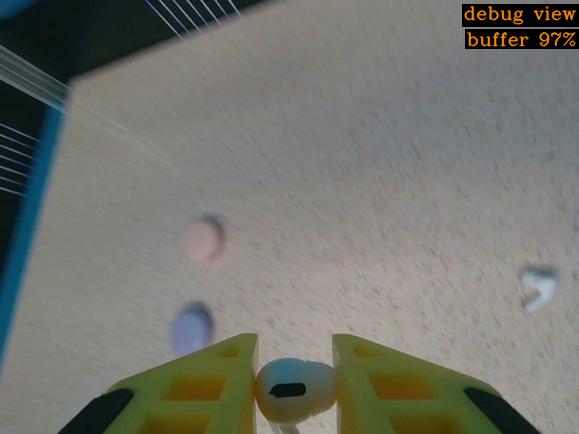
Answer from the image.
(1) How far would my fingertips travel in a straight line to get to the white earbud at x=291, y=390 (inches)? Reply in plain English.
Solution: From the end effector fingertips to the white earbud at x=291, y=390 it is 0.5 inches.
